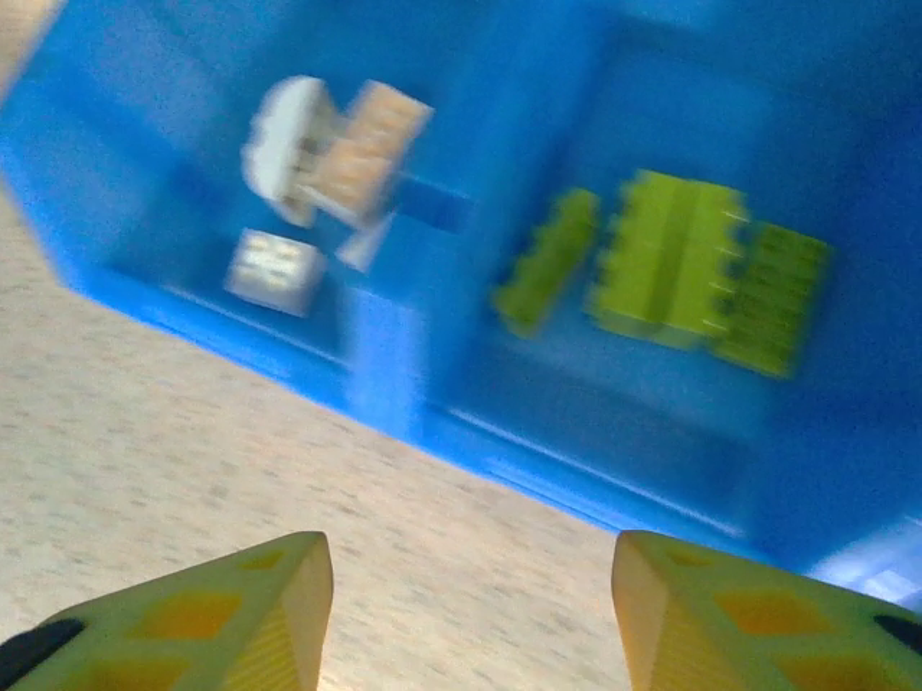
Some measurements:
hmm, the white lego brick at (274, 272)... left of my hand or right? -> Pretty sure it's left.
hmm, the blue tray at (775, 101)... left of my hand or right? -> Pretty sure it's right.
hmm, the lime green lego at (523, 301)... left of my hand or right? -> Pretty sure it's right.
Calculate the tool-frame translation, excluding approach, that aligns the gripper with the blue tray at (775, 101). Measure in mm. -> It's 142 mm right and 62 mm up.
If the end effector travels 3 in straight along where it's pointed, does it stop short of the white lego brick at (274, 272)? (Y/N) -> Y.
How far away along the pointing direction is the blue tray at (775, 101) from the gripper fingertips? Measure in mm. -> About 215 mm along the axis.
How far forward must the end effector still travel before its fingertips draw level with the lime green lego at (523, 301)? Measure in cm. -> Something like 15.6 cm.
